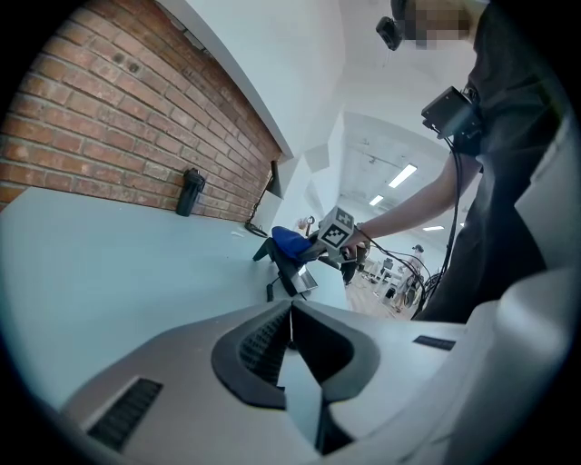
Depth of point <376, 132> from the viewer? Roughly is fine. Tell me briefly.
In this image, the depth of point <376, 132> is roughly 4 feet.
Based on this photo, what's the distance between point <335, 133> and point <180, 165>? Roughly is fine. Tell me briefly.
Measured in 3D, the distance from point <335, 133> to point <180, 165> is 4 feet.
How far is point <379, 178> from where the picture was taken? Roughly is fine. Tell me briefly.
The range from the camera to point <379, 178> is 13 feet.
Depth to point <372, 263>, please. Roughly is fine. Tell me briefly.
The range from the camera to point <372, 263> is 16 feet.
Point <368, 142>: more than 20 feet from the lens or not?
no
Checking: how far is point <372, 263> from point <368, 142>? Roughly is fine. Tell me briefly.
A string stretched from point <372, 263> to point <368, 142> would measure 14 feet.
